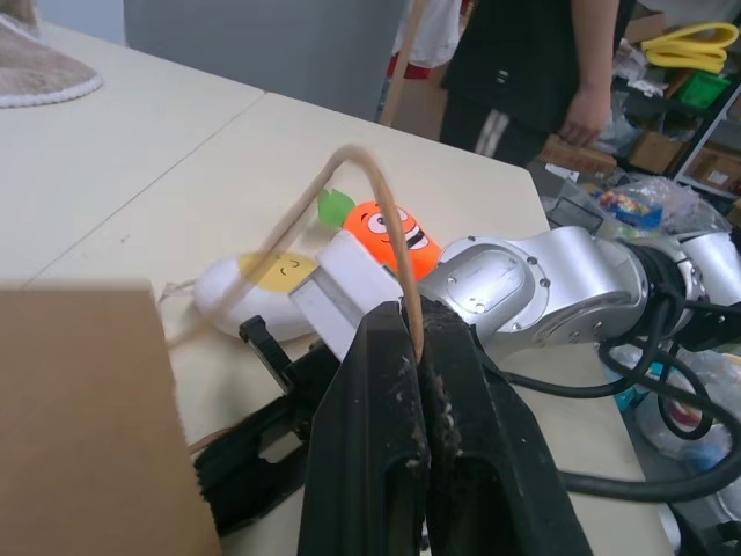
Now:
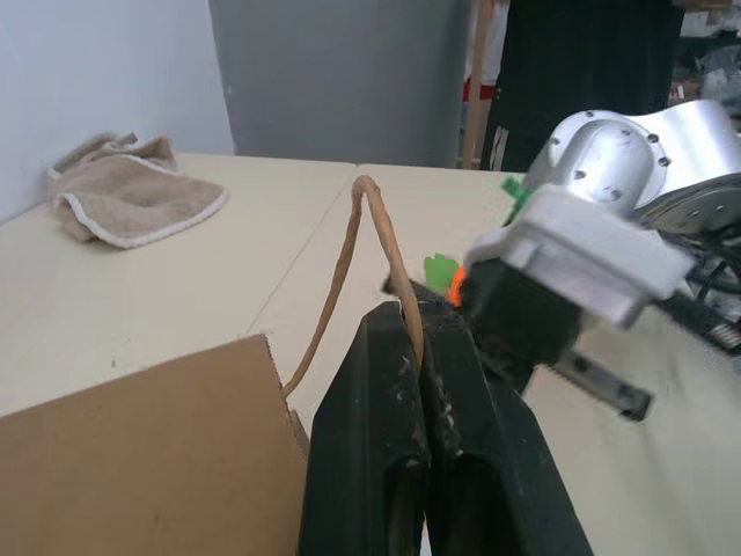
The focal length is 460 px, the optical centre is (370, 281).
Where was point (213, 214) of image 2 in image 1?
[77, 99]
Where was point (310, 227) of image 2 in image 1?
[196, 140]
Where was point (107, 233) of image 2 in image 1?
out of view
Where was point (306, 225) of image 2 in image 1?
[191, 137]
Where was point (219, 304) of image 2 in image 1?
[58, 196]
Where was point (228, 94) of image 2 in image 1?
out of view
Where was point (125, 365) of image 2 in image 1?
out of view
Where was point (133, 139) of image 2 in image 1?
out of view
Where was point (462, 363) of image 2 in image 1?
on the gripper
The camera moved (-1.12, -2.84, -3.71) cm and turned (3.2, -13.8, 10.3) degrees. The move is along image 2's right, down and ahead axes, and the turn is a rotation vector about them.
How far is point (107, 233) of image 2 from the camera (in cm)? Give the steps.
Match in image 1: out of view, so can't triangulate
Depth by eye ≈ 48.4 cm
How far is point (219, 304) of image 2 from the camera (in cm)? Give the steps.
Match in image 1: (58, 196)
Lens distortion: small
Corrected for the turn = (58, 196) rotated by (-3.2, 13.8, -10.3) degrees = (194, 272)
Parallax in y = 272 − 304 = -32 px
Pixels from centre = 272 − 281 = -9 px
Depth = (focal length × move down − pixels from centre × move ahead) ÷ parallax = (460 × (-2.84) − (-9) × (-3.71)) ÷ (-32) = (-1306.4 − 33.39) ÷ (-32) = -1339.79 ÷ (-32) = 41.9 cm
